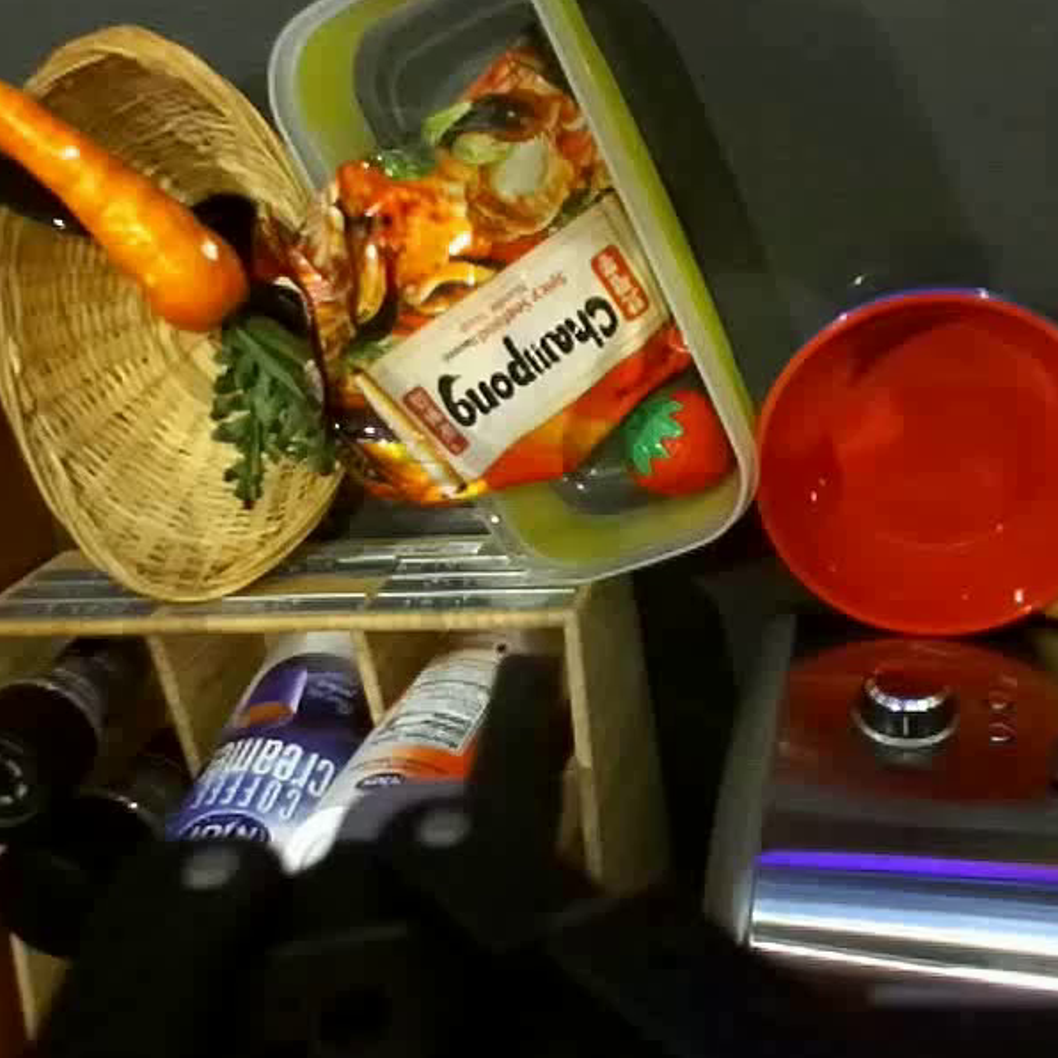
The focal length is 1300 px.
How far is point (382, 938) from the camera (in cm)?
11.0
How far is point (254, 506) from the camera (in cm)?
57.1
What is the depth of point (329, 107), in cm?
50.5
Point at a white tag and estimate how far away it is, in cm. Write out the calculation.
Pixel: (570, 311)
Endpoints: (414, 428), (647, 263)
Size in pixels = sqrt((647 - 414)^2 + (428 - 263)^2) = 286 px
Real size: about 11.1 cm
Depth = focal length * real size / size in pixels = 1300 * 11.1 / 286 = 50.5 cm
